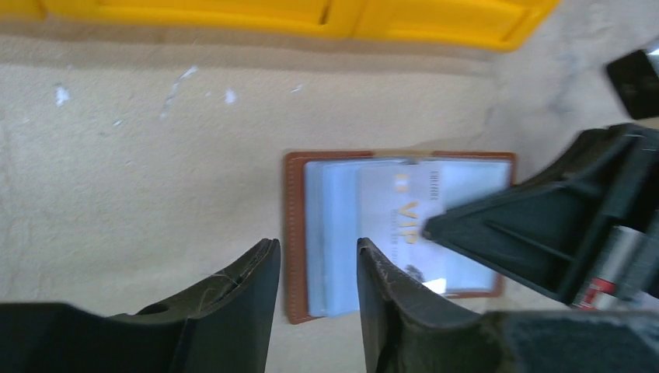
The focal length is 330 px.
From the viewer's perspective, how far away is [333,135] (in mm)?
200

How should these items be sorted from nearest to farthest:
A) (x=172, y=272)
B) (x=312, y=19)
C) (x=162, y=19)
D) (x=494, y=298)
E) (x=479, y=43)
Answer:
1. (x=162, y=19)
2. (x=312, y=19)
3. (x=172, y=272)
4. (x=479, y=43)
5. (x=494, y=298)

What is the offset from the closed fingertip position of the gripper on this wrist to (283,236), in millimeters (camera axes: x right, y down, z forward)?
(-22, 2, 48)

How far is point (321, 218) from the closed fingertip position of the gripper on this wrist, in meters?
0.046

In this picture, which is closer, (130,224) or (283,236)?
(130,224)

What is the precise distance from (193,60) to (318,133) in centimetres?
7.5

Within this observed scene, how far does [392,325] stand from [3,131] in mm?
174

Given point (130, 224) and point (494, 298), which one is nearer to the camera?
point (130, 224)

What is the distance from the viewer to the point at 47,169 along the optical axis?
14.6 cm

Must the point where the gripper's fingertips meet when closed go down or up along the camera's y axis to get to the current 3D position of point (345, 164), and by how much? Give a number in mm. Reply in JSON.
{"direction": "up", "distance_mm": 40}

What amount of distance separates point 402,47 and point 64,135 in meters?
0.188

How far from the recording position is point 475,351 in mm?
35

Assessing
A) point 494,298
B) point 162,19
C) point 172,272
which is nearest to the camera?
point 162,19

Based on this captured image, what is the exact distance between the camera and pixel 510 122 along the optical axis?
260 millimetres

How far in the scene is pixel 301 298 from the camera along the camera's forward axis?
20.4 cm

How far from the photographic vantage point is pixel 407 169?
0.670 ft

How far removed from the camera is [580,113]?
29.5 centimetres

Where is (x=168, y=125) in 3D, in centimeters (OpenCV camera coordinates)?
(-8.2, -3.2, 16.3)

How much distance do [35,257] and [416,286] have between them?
0.167 meters

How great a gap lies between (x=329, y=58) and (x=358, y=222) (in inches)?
3.83

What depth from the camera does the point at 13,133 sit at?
13.9 centimetres

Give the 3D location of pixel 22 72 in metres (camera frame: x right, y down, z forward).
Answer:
(-0.130, -0.049, 0.138)

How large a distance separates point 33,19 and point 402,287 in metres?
0.178

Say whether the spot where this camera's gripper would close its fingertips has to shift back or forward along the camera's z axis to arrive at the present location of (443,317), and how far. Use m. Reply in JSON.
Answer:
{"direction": "back", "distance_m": 0.082}

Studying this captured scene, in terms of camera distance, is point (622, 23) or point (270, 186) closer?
point (270, 186)

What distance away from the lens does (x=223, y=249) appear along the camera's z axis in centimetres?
18.3

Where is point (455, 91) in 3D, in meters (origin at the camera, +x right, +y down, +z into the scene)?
(0.084, -0.069, 0.233)
